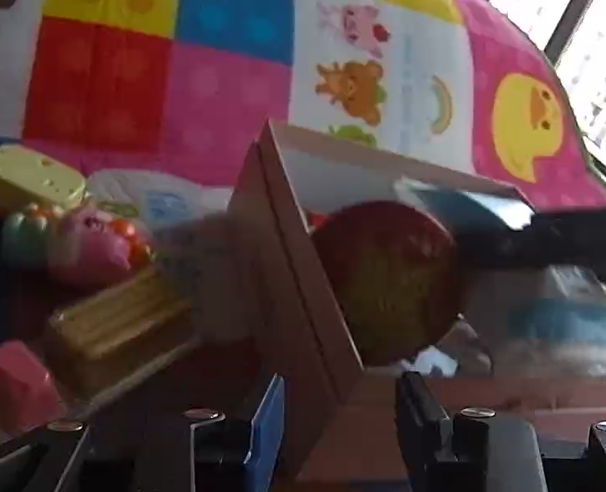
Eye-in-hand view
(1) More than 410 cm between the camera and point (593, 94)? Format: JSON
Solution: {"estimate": false}
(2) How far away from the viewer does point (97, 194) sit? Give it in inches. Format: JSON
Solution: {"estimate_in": 13.9}
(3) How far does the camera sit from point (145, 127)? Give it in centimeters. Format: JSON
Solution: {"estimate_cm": 41.7}
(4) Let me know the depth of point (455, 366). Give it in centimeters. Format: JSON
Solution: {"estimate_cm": 24.2}
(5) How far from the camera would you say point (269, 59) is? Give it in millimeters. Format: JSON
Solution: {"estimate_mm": 468}
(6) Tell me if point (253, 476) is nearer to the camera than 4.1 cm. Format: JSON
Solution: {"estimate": false}
